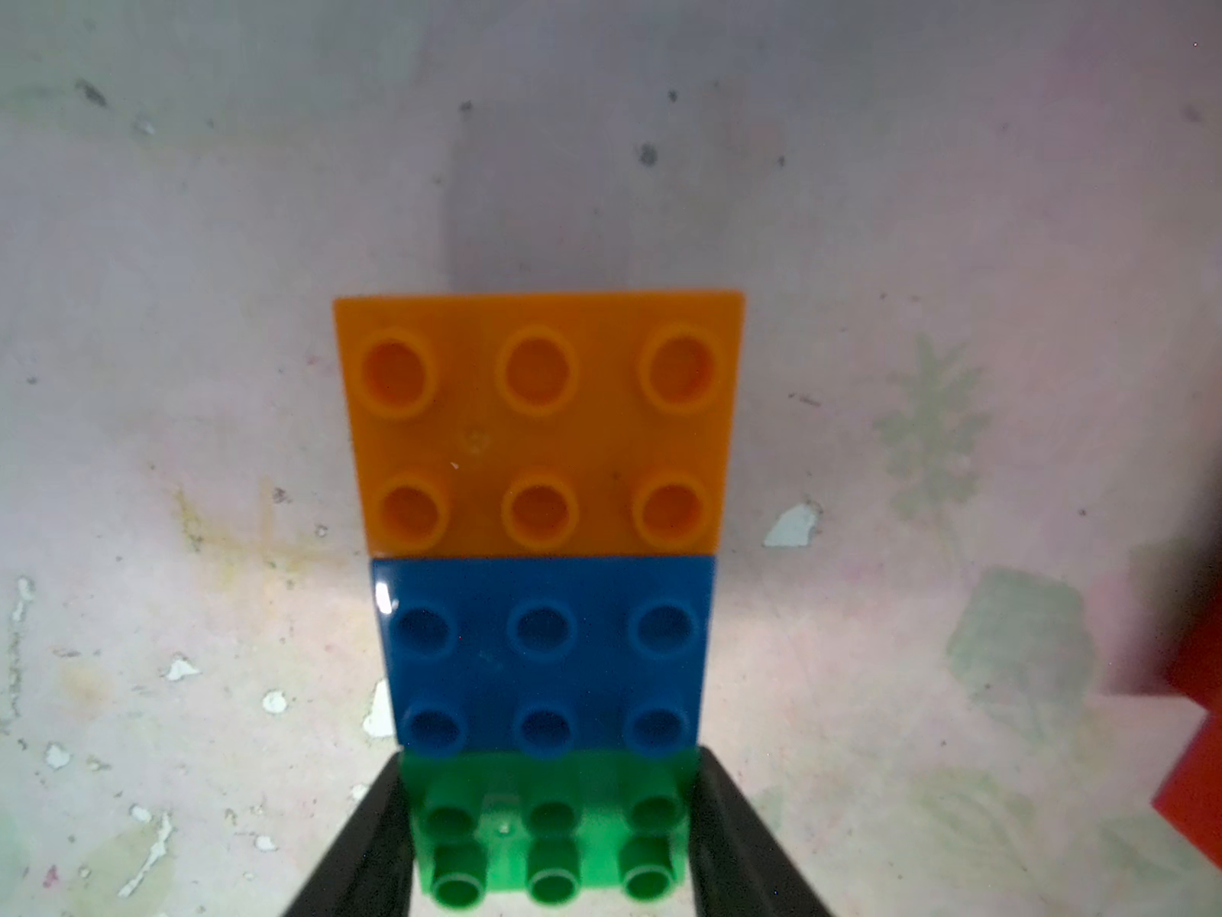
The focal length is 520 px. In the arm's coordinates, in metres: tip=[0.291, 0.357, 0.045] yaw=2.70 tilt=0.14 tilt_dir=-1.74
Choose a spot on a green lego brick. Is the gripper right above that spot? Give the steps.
Green lego brick: pixel (548, 829)
Spot straight below the gripper: (541, 769)
Gap right in the picture ≈ 0.002 m
Gap up in the picture ≈ 0.004 m
Picture right, in the arm's axes = (cos(yaw), sin(yaw)) = (cos(2.70), sin(2.70)) = (-0.904, 0.427)
Picture up, in the arm's axes = (-sin(yaw), cos(yaw)) = (-0.427, -0.904)
Move = gap right · picture right + gap up · picture up = 0.002 · (-0.904, 0.427) + 0.004 · (-0.427, -0.904) = (-0.004, -0.003) m
Goal = tip + move = (0.291, 0.357) + (-0.004, -0.003) = (0.287, 0.354) m
Length of the move = √((-0.004)² + (-0.003)²) = 0.005 m
Lined up (within 0.02 m)? 0.005 < 0.02, so yes
